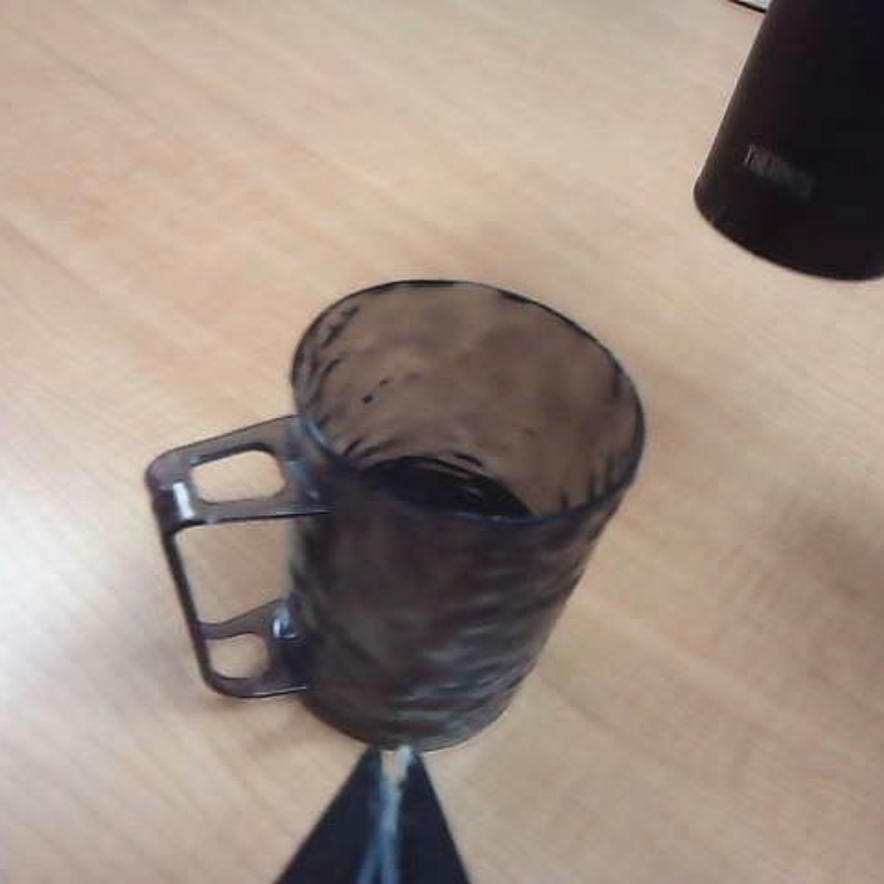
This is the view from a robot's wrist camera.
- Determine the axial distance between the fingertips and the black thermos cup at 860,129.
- 14.9 cm.
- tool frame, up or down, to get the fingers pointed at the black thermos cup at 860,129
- Up.
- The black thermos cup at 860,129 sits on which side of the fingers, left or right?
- Right.
